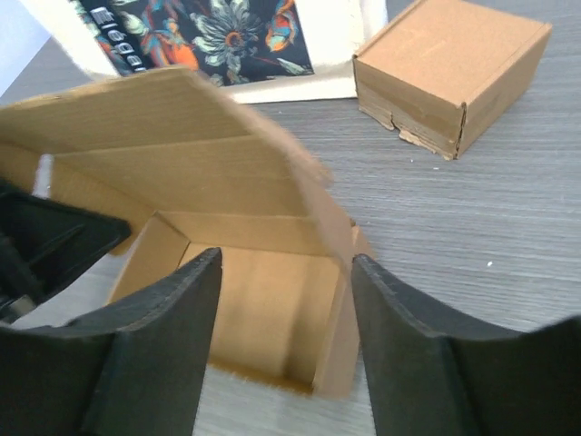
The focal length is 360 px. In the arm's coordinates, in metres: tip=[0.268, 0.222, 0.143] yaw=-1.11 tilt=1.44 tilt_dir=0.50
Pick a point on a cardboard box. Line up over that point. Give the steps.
Cardboard box: pixel (448, 65)
Going straight down, the gripper lands at: (341, 335)
Gap right in the picture: about 0.108 m
Gap up in the picture: about 0.181 m
Picture right, in the arm's axes = (cos(yaw), sin(yaw)) = (cos(-1.11), sin(-1.11)) = (0.445, -0.896)
Picture up, in the arm's axes = (-sin(yaw), cos(yaw)) = (0.896, 0.445)
Move = gap right * picture right + gap up * picture up = 0.108 * (0.445, -0.896) + 0.181 * (0.896, 0.445) = (0.210, -0.016) m
Goal = tip + move = (0.268, 0.222) + (0.210, -0.016) = (0.478, 0.206) m
Length of the move = sqrt(0.210^2 + (-0.016)^2) = 0.211 m
Lined up already (within 0.02 m)? 0.211 >= 0.02, so no
